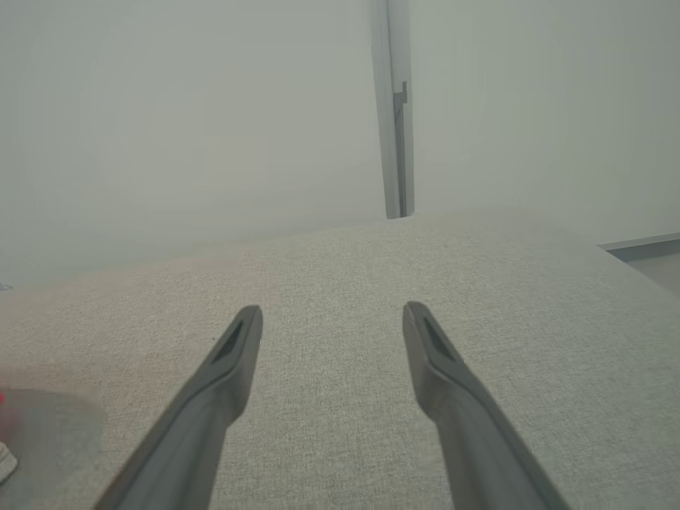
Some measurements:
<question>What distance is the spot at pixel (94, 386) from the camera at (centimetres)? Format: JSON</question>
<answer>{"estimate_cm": 26.3}</answer>
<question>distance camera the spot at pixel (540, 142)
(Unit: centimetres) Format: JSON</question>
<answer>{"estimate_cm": 74.5}</answer>
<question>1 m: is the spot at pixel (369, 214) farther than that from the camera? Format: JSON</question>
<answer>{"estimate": false}</answer>
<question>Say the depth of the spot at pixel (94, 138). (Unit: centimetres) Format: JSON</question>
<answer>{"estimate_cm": 63.0}</answer>
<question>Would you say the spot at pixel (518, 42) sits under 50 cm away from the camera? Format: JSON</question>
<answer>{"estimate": false}</answer>
